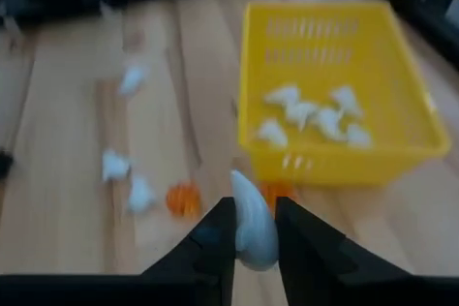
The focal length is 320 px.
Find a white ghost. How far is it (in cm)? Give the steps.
Pixel: (115, 169)
Edges: (103, 165), (130, 165)
Apparent span = 130 - 103 = 27 px
True span ≈ 2.0 cm
Distance = focal length × true span / apparent span = 320 × 2.0 / 27 = 23.7 cm
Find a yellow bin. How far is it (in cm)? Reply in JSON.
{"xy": [321, 47], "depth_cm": 27.5}
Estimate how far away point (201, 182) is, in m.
0.226
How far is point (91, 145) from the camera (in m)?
0.252
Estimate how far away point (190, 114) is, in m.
0.267
